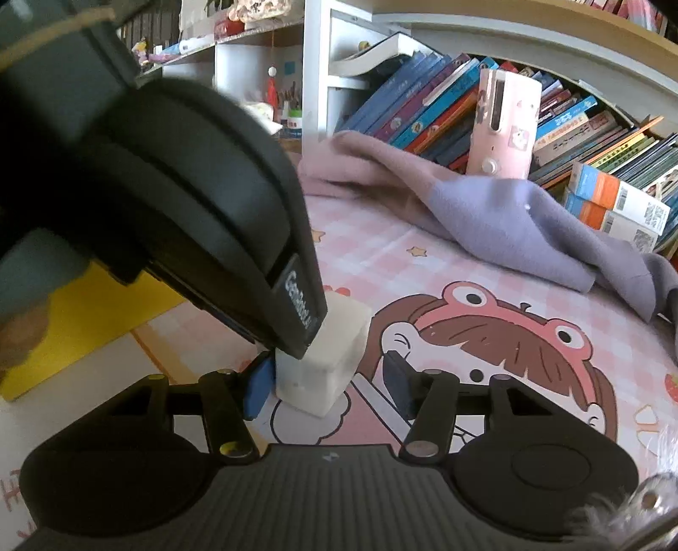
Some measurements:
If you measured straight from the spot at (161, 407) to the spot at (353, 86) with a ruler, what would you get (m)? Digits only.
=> 0.569
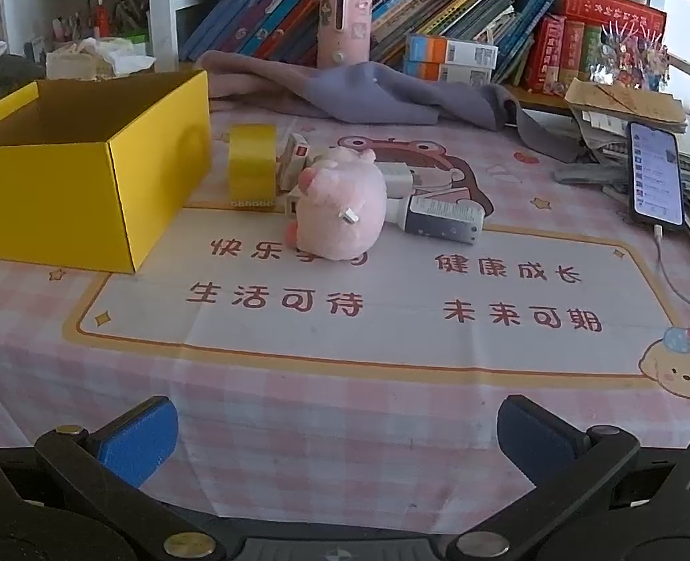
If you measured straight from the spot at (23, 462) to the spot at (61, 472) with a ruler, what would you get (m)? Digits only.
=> 0.013
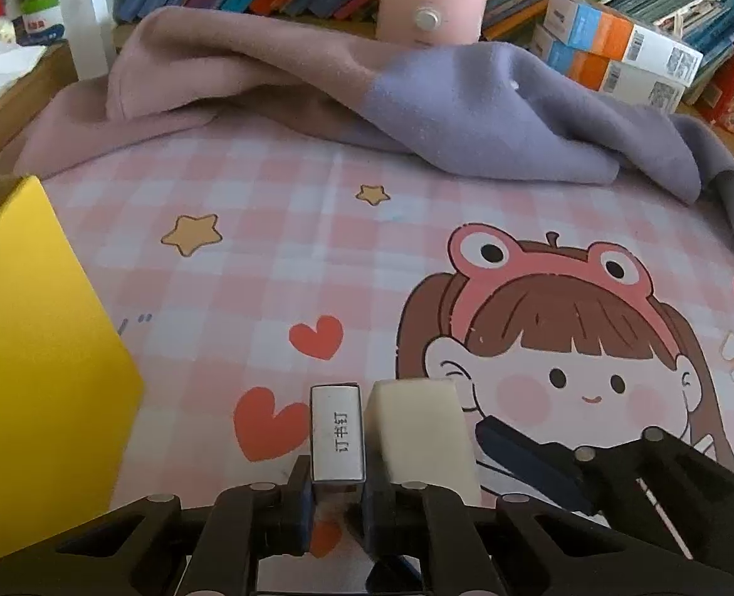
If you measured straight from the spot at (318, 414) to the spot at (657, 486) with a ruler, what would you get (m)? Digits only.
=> 0.113
